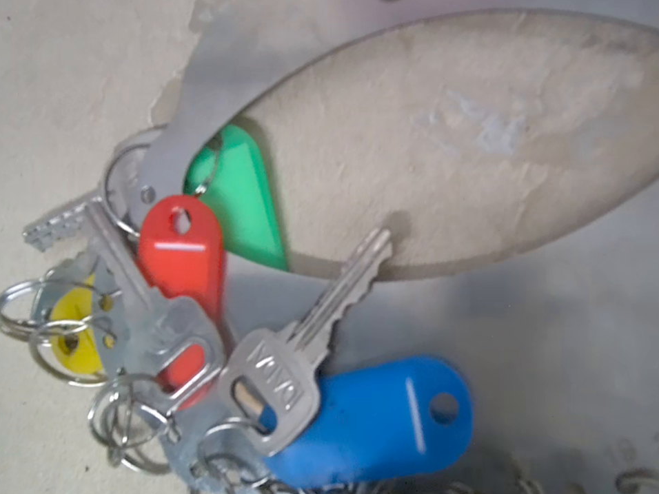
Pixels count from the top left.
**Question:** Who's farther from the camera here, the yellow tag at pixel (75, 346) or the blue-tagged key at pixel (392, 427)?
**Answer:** yellow tag

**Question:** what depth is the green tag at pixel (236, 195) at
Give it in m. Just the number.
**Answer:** 0.114

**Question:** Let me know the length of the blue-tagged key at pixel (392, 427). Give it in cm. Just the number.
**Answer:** 3.5

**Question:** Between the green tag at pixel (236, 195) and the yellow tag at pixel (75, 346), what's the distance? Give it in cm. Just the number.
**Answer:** 6.2

